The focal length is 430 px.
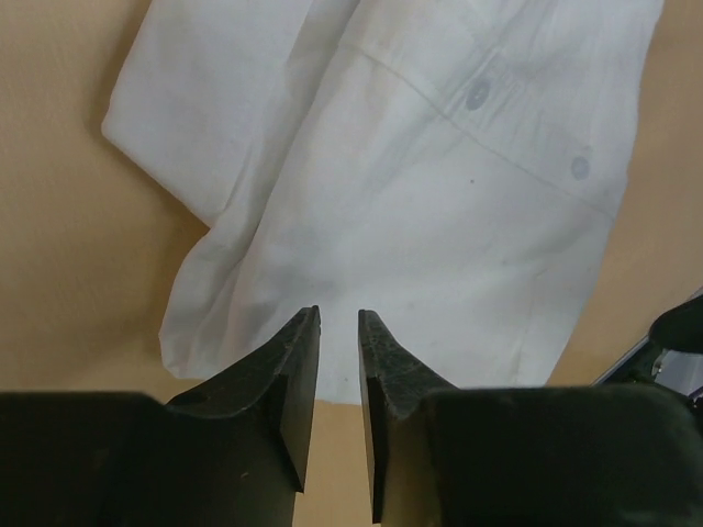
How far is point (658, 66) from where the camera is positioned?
1.032 feet

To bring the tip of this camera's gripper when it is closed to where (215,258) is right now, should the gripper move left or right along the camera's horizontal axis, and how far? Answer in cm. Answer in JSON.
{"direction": "left", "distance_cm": 4.1}

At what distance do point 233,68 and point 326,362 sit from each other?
12.5 cm

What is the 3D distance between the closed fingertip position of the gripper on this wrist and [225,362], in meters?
0.047

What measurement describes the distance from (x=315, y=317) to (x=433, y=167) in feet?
0.305

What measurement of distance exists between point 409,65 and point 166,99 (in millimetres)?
88

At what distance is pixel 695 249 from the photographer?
0.522 m

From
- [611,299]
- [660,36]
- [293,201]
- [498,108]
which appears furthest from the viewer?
[611,299]

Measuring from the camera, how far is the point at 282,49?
14.6 centimetres

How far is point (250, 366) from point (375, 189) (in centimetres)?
10.2

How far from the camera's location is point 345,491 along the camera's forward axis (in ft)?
0.795

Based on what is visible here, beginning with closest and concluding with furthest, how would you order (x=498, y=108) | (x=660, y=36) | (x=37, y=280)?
(x=37, y=280) → (x=498, y=108) → (x=660, y=36)

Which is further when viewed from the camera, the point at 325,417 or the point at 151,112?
the point at 325,417

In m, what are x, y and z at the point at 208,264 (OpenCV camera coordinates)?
(-0.049, -0.002, 0.148)

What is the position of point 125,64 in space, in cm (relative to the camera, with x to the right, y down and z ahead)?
(-6.3, -5.8, 12.0)

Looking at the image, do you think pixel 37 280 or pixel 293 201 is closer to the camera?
pixel 37 280

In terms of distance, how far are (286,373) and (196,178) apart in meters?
0.078

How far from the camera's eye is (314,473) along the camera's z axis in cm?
22.3

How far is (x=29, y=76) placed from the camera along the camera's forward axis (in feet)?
0.366

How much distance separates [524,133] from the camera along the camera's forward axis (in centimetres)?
21.9

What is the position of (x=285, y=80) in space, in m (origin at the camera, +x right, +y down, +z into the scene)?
(-0.023, -0.066, 0.151)

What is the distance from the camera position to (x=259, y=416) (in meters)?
0.075

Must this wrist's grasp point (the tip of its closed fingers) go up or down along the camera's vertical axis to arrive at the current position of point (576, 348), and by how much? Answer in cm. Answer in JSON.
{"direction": "down", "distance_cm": 5.8}

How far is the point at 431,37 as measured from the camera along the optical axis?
0.531 ft

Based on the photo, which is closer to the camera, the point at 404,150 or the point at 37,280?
the point at 37,280

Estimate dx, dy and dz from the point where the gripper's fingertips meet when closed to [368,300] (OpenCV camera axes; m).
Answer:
(0.014, -0.002, 0.048)

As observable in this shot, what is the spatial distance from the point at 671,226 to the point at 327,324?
436mm
